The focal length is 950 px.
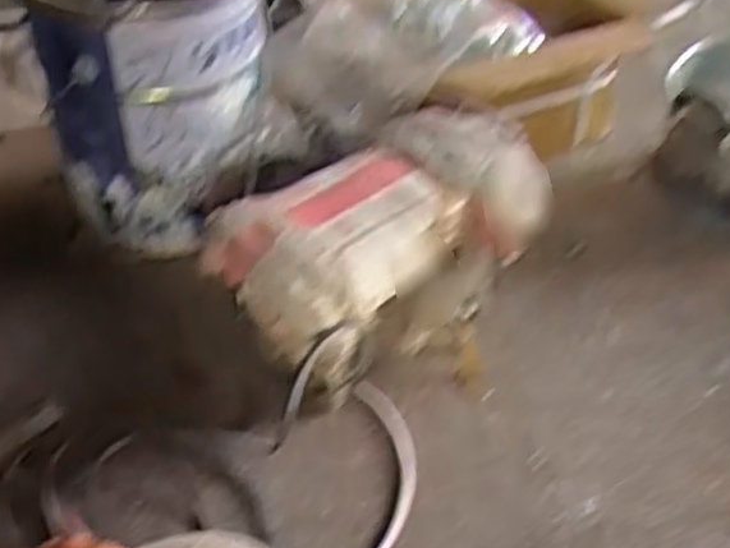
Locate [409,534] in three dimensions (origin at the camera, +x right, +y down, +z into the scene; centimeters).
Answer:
(4.3, 25.3, 92.5)

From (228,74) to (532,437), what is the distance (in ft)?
1.811

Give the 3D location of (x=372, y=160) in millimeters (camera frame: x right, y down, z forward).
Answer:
(8, -127, 1061)

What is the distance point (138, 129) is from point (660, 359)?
2.223ft

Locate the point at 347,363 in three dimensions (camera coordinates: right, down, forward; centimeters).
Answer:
(-1.8, 9.0, 95.5)

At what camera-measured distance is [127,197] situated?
1212 millimetres

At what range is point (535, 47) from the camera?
1.354 metres

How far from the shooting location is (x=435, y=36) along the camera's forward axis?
128.1cm

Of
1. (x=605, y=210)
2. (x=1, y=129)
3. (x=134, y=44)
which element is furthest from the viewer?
(x=1, y=129)

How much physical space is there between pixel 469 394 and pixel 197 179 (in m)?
0.432

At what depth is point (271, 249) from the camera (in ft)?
3.094

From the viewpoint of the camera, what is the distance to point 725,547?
36.36 inches

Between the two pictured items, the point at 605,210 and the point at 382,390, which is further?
the point at 605,210

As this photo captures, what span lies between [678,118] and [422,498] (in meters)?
0.644

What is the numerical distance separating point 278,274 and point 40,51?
881mm

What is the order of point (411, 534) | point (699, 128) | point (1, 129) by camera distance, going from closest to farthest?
point (411, 534), point (699, 128), point (1, 129)

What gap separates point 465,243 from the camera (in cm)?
103.1

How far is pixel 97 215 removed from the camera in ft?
4.104

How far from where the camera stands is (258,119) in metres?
1.222

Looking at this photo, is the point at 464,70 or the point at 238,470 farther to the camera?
the point at 464,70

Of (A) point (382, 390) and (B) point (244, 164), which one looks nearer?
(A) point (382, 390)

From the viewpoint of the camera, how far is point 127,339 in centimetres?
120.8

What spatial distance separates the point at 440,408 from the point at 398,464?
0.110 metres
